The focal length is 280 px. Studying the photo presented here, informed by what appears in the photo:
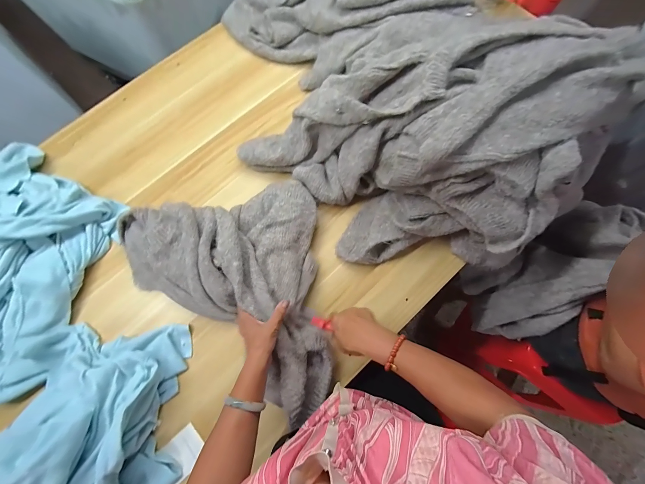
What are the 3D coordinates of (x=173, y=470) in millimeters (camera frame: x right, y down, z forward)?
(-295, 455, 557)

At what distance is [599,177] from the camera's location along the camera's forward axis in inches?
40.35

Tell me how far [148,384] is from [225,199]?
17.10 inches

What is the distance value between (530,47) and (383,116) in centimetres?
28.7

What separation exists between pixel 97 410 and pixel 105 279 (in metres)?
0.289

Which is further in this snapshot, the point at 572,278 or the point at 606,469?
the point at 606,469

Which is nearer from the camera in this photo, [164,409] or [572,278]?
[164,409]

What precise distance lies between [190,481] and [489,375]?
3.646ft

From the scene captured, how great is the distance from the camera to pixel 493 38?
0.501m

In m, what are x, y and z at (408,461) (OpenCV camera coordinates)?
(0.076, 0.193, 0.246)

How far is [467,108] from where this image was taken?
1.624 ft

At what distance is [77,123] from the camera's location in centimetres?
78.2

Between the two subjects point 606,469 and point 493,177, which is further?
point 606,469

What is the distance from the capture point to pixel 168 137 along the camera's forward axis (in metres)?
0.759

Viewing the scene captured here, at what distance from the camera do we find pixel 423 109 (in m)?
0.528

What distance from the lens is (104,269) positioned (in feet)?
2.231

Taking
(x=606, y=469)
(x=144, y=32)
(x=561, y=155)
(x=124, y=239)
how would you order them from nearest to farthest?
(x=561, y=155) → (x=124, y=239) → (x=144, y=32) → (x=606, y=469)

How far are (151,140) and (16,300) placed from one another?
18.33 inches

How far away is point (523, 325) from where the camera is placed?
777 mm

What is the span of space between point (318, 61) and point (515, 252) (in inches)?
27.74

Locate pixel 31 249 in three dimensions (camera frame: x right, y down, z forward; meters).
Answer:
(-0.637, 0.016, 0.613)

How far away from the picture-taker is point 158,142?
2.472 feet

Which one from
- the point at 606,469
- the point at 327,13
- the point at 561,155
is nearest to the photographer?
the point at 561,155
